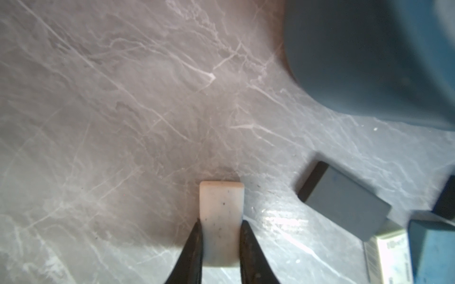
**Question:** Does the width of the dark grey eraser seen at (x=330, y=192) exceed 40 millimeters? Write 1 for yes and 0 for no.
**Answer:** 0

